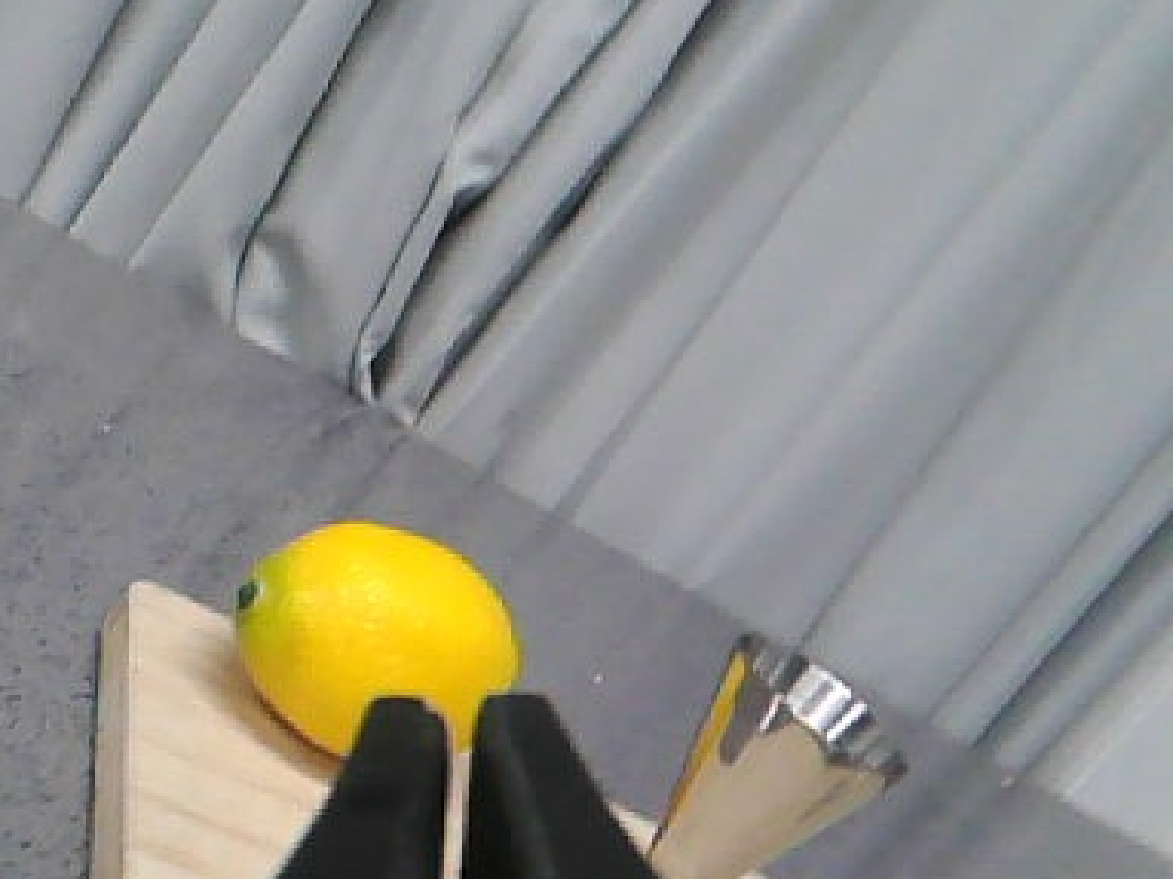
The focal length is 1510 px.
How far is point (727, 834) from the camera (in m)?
0.34
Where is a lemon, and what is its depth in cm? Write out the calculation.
Position in the image: (362, 611)
Opposite edges: (240, 643), (513, 629)
Apparent size = √((513 − 240)² + (643 − 629)²) = 273 px
Real size ≈ 7.8 cm
Distance from the camera = focal length × real size / apparent size = 1510 × 7.8 / 273 = 43.1 cm
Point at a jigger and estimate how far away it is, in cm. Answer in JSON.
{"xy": [791, 754], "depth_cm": 33.1}
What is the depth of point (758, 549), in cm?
89.1
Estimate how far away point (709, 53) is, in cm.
76.8
